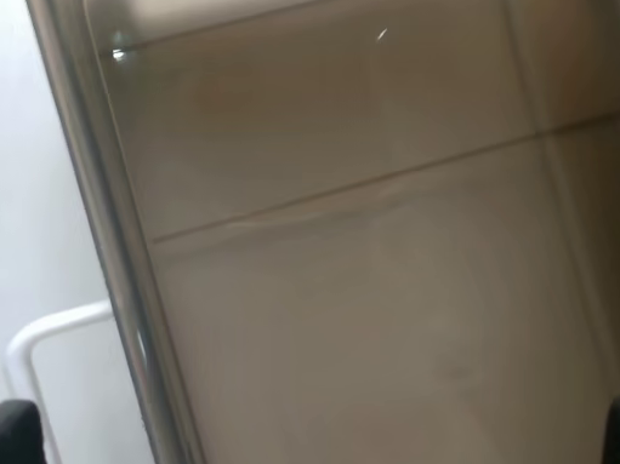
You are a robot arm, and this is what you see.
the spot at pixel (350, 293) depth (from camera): 26.6 cm
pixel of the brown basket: not visible
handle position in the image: (28, 349)
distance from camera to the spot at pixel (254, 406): 26.4 cm
